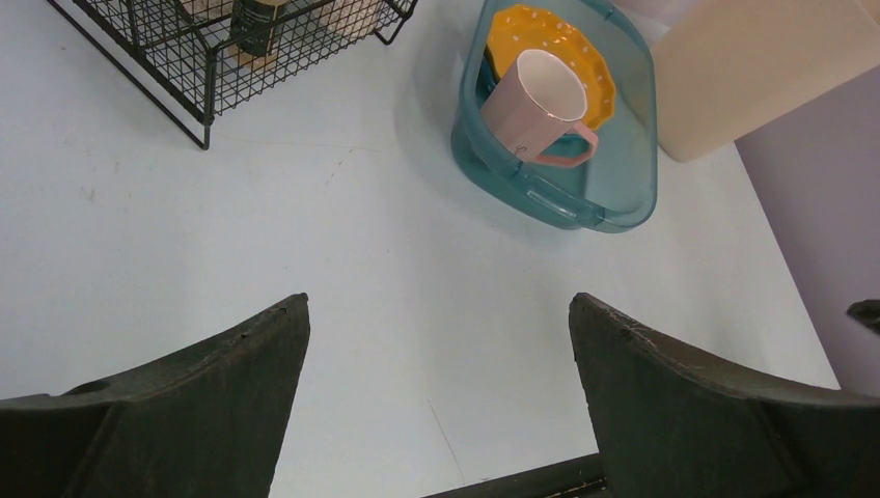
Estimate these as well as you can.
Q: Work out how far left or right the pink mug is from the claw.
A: right by 83 millimeters
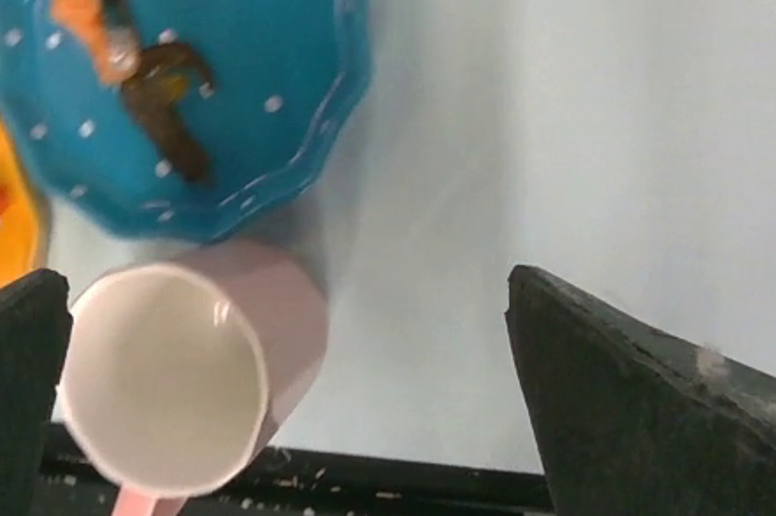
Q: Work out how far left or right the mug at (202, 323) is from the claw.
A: left by 39 millimeters
